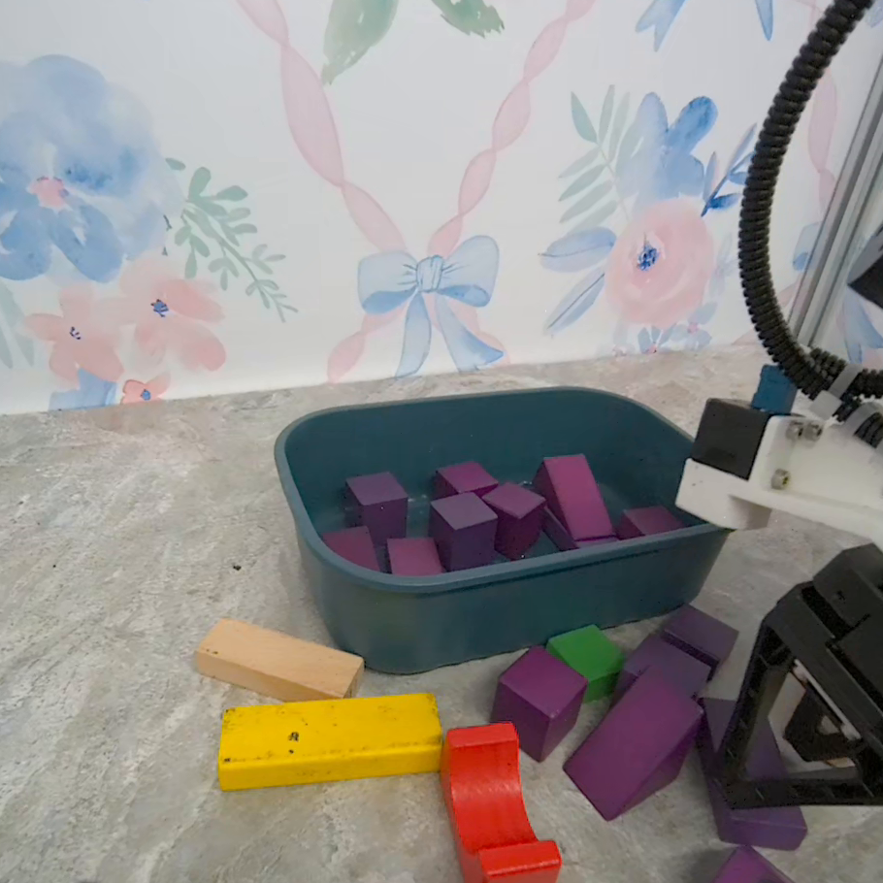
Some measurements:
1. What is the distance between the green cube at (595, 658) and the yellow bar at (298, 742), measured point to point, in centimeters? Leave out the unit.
14.2
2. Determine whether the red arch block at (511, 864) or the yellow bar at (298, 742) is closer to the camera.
red arch block
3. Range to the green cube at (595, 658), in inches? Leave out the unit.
12.3
